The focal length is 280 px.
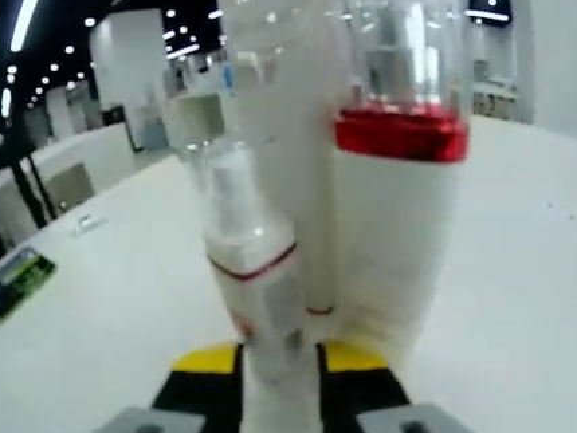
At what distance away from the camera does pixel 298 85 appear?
8.4 cm

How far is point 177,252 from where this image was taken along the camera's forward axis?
24.8 centimetres

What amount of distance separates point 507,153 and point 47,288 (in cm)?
69.4

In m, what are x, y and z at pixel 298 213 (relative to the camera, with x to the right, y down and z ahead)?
(0.004, -0.001, 0.105)

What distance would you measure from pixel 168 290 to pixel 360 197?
7.32 inches

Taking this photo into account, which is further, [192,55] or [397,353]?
[192,55]

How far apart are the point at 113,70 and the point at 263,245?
4617 mm

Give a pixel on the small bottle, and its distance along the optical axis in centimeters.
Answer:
(252, 251), 8.6 centimeters

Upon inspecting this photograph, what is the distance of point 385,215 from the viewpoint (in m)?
0.069

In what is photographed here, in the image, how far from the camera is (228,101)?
8.753 feet

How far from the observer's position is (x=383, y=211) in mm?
69

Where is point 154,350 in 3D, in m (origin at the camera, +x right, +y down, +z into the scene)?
(-0.086, 0.087, 0.153)

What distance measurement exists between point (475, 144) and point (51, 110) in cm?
597.7

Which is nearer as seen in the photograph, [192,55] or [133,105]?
[133,105]

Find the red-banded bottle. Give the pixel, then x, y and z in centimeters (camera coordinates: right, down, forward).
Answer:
(401,168), at (2.7, -1.2, 6.3)

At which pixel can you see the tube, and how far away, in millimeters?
[283,87], 87 millimeters

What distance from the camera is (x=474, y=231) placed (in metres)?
0.215

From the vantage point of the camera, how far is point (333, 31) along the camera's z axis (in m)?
0.071

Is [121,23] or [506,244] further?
[121,23]

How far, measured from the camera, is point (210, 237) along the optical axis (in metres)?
0.087
